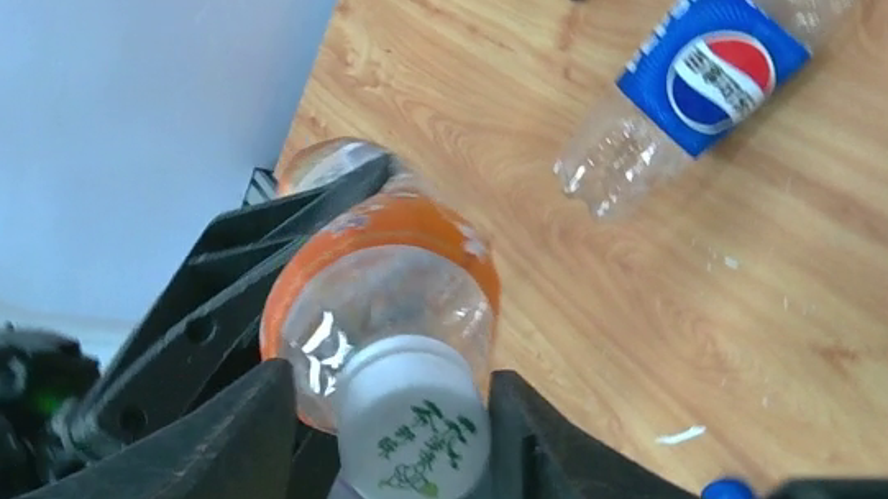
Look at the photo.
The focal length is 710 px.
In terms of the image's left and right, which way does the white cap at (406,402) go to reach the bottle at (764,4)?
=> right
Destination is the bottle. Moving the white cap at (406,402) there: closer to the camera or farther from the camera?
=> farther
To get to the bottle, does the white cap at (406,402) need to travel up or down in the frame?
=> up
